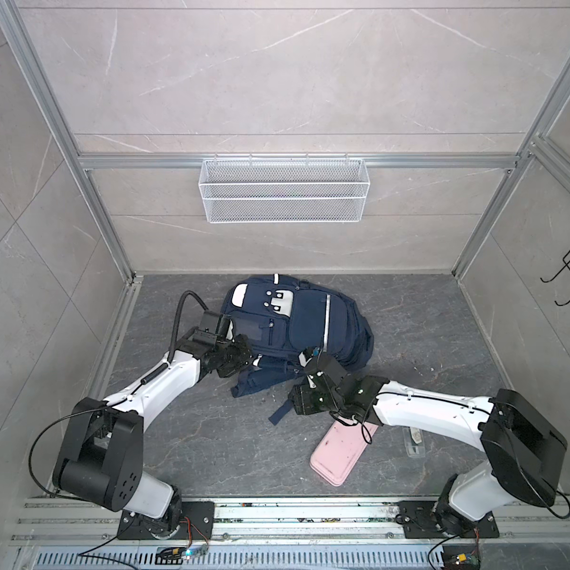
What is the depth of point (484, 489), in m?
0.550
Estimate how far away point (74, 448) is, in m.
0.445
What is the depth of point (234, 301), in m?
1.050
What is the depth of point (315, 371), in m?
0.672
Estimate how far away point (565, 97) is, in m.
0.812
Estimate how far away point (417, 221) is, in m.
1.107
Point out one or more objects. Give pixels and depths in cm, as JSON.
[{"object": "white wire mesh basket", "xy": [230, 196], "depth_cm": 95.6}, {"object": "aluminium frame rails", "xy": [548, 152], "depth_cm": 83.3}]
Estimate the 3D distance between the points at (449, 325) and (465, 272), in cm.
27.0
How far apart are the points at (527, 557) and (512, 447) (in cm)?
49.2
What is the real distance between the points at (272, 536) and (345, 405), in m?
0.349
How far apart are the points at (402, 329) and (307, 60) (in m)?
0.771
